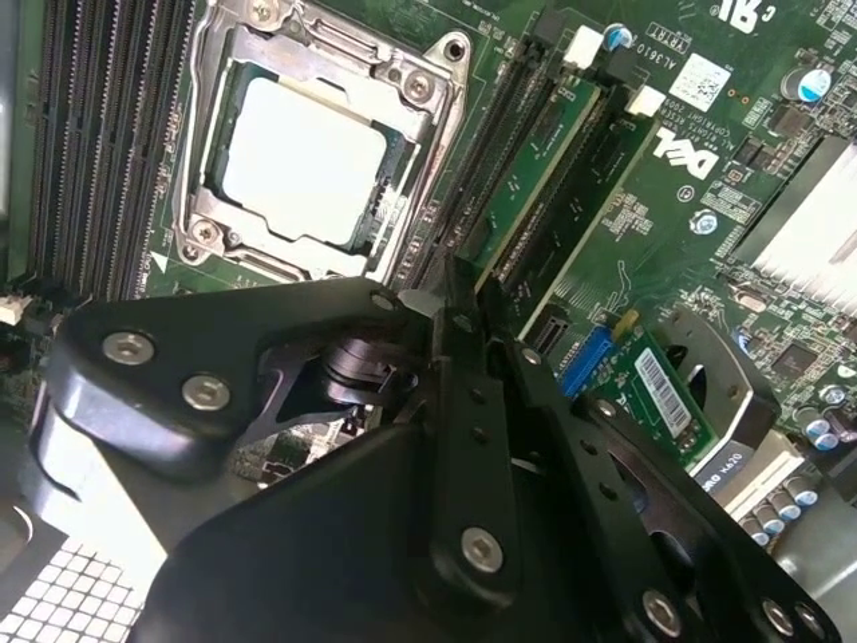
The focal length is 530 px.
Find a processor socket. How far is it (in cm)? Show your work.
Pixel: (323, 127)
Opposite edges: (188, 129), (442, 160)
Size in the image = √((442 - 188)² + (160 - 129)²) = 256 px
True size ≈ 7.8 cm
Distance from the camera = focal length · true size / size in the image = 530 · 7.8 / 256 = 16.1 cm
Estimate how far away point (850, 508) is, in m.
0.204
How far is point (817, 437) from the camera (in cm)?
19.5
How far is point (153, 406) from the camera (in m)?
0.068
